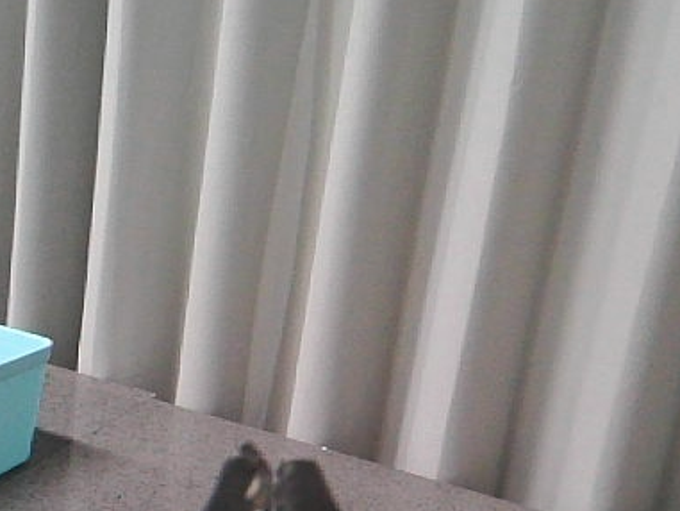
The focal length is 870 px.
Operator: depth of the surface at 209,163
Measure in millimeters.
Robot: 823
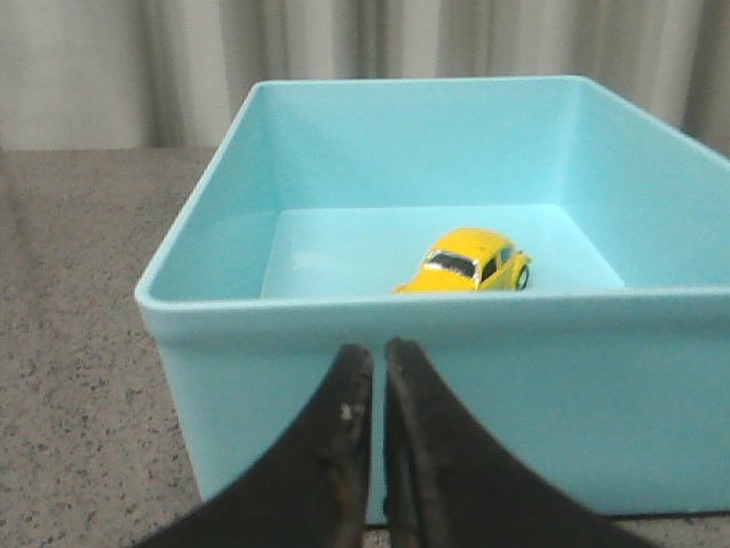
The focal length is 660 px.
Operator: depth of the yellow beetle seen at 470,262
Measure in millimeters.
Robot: 341
